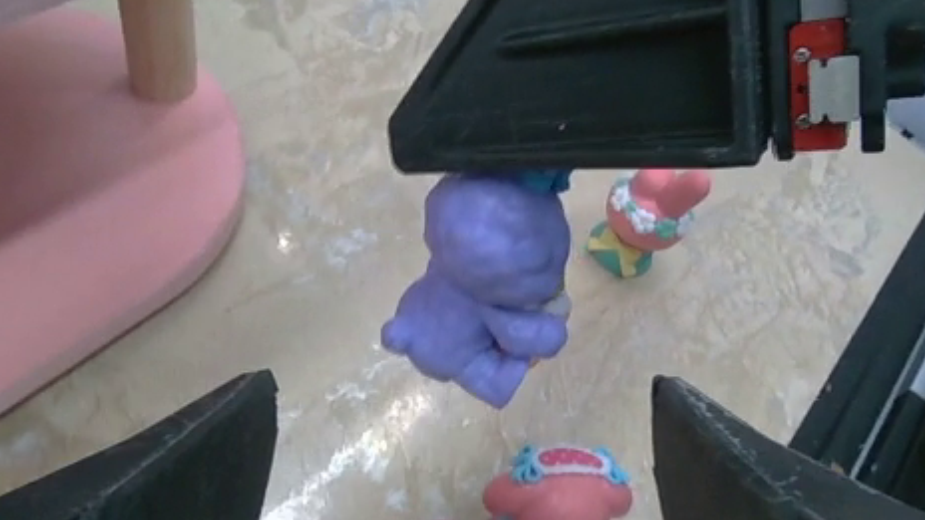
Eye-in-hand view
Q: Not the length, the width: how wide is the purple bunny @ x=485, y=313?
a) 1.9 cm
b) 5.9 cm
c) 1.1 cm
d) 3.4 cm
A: d
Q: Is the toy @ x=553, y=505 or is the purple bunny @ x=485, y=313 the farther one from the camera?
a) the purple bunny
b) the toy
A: b
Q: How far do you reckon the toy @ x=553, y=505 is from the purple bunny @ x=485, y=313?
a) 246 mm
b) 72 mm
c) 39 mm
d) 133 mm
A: d
